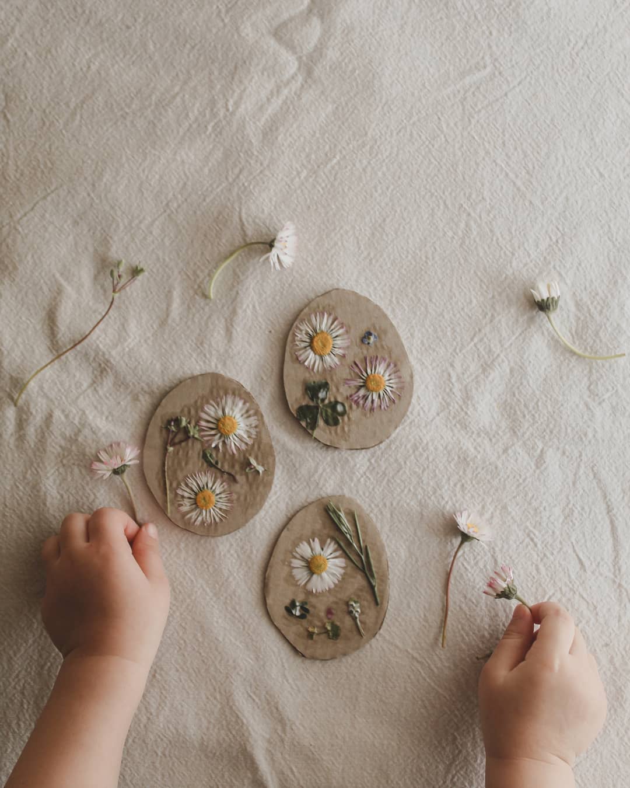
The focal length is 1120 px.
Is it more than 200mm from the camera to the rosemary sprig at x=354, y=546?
Yes

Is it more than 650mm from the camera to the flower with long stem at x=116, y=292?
No

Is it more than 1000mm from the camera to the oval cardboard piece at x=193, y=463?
No

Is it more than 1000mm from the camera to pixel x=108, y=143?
No

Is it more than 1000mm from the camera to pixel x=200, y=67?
No

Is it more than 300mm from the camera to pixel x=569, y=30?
Yes

